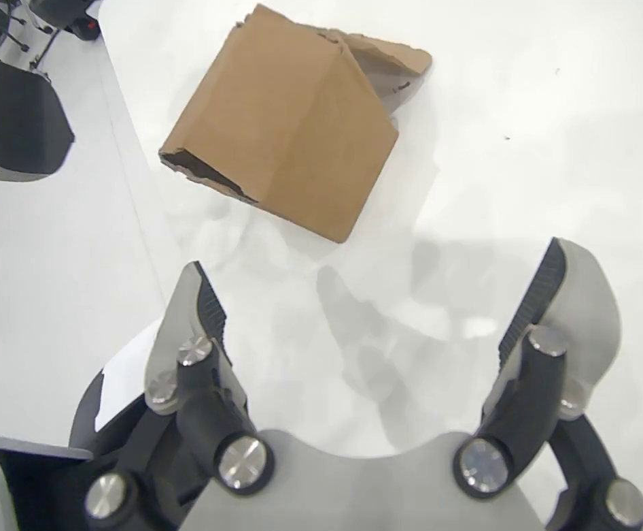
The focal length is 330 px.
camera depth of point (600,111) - 15.0 cm
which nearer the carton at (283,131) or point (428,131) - the carton at (283,131)
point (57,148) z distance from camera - 16.5 cm
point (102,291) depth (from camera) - 151.5 cm
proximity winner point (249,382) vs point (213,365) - point (213,365)
